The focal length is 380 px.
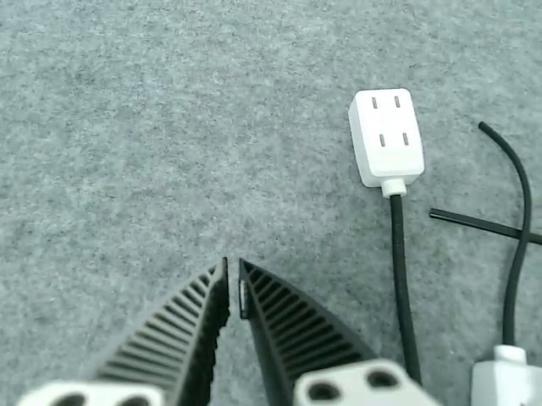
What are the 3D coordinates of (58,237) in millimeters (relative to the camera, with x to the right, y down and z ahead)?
(-85, 15, 159)

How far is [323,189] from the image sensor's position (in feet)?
0.577

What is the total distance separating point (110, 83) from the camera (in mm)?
182

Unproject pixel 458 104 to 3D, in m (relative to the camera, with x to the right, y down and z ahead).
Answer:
(0.098, -0.048, 0.195)

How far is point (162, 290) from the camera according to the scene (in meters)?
0.157

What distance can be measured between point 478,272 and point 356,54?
0.395 ft

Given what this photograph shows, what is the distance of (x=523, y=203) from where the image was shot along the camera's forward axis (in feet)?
0.595

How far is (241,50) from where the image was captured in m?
0.193

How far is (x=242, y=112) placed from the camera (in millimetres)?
183

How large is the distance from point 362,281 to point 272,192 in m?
0.055

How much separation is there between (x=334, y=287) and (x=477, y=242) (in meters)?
0.070

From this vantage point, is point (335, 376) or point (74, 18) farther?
point (74, 18)

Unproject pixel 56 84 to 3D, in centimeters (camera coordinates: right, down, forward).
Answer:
(-9.7, -5.4, 18.0)

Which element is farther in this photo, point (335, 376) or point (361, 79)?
point (361, 79)

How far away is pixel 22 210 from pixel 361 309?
0.148 meters

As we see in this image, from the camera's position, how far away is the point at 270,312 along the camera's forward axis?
0.097 metres

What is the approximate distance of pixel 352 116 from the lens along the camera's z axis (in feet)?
0.588

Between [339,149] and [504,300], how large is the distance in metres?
0.098

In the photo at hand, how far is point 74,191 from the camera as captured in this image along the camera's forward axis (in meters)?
0.165

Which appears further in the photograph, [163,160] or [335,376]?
[163,160]
